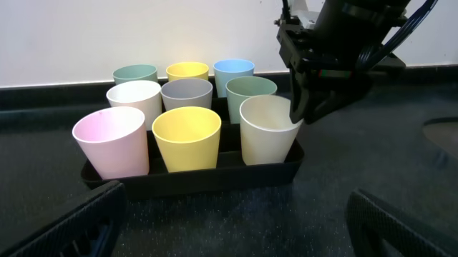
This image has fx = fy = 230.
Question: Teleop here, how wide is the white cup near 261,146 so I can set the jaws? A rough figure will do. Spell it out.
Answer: Seven centimetres.

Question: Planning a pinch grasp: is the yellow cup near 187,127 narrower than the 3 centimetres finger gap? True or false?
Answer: False.

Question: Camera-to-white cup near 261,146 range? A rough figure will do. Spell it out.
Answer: Twenty-seven centimetres.

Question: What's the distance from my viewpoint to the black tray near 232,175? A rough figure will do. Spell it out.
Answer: Twenty-seven centimetres.

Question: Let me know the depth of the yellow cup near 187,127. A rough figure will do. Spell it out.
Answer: Thirty centimetres.

